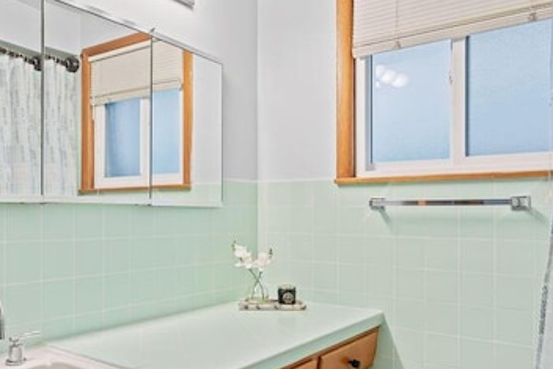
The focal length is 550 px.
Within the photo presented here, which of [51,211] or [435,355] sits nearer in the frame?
[51,211]

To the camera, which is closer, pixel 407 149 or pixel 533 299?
pixel 533 299

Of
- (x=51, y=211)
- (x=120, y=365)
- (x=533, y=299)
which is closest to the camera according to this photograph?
(x=120, y=365)

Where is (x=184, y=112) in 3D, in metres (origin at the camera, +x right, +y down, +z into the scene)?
(-0.37, -0.29, 2.18)

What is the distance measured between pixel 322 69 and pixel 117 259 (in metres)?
1.22

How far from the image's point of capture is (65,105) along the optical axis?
5.50ft

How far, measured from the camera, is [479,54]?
219cm

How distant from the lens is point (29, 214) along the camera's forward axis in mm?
1560

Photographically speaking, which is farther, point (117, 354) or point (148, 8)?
point (148, 8)

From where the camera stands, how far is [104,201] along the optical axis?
5.94 ft

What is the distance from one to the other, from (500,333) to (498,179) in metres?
0.55

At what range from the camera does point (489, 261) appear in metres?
2.05

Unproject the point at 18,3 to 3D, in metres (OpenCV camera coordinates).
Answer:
(-0.76, -0.53, 1.57)

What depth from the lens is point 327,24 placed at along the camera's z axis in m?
2.44

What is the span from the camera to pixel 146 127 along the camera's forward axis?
6.62 feet

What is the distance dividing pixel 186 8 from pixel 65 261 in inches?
45.3

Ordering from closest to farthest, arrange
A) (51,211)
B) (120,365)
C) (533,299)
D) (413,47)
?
(120,365)
(51,211)
(533,299)
(413,47)

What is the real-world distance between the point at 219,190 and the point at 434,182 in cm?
86

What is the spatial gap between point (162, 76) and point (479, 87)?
3.94ft

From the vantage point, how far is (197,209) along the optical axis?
223 centimetres

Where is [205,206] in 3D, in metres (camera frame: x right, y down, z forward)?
(-0.30, 0.09, 2.25)

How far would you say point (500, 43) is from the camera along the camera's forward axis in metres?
2.14

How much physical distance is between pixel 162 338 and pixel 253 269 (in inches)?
33.8
